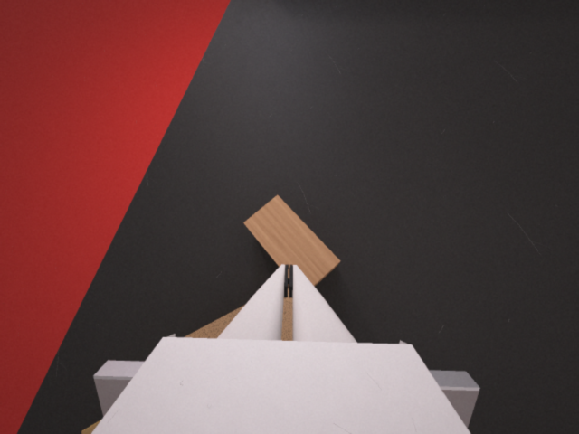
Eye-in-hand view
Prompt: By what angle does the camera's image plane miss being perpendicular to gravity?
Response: 21°

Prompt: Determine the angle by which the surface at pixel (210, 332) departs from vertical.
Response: 90°

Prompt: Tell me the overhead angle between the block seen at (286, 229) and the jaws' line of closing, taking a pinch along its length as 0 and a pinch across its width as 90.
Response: 48°

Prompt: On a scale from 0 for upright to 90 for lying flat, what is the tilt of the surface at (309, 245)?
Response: 90°

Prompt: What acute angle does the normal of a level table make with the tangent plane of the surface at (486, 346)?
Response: 90°

